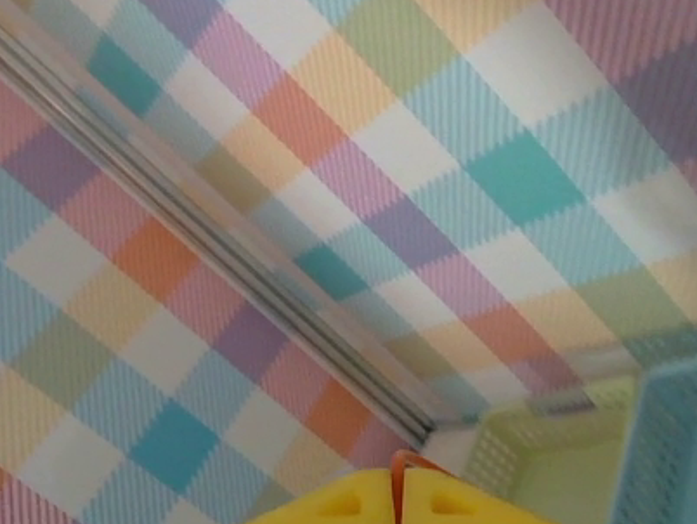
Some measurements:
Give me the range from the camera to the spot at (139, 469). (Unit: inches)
Roughly 33.4 inches
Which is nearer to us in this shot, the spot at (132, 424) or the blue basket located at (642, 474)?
The blue basket located at (642, 474)
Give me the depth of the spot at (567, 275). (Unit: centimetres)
Roughly 68.3 centimetres
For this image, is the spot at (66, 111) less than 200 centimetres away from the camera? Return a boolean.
True
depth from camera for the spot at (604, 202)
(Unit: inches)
Roughly 23.4 inches
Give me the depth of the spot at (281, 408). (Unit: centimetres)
Roughly 97.1 centimetres
